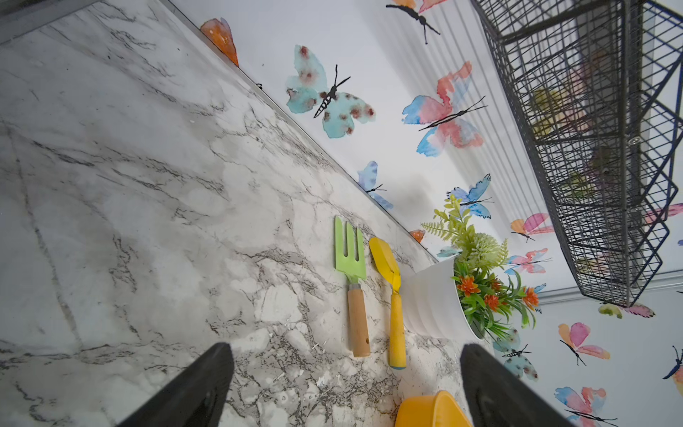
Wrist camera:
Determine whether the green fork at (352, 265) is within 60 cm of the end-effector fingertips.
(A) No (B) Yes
B

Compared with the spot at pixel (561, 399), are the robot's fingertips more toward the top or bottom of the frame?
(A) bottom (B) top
B

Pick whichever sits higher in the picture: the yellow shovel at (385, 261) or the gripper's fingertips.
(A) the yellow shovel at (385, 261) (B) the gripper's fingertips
A

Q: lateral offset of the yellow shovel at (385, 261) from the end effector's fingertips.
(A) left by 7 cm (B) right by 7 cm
B

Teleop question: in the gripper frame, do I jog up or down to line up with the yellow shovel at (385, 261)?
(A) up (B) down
B

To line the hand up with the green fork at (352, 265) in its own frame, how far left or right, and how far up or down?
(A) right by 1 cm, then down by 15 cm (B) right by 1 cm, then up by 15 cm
A

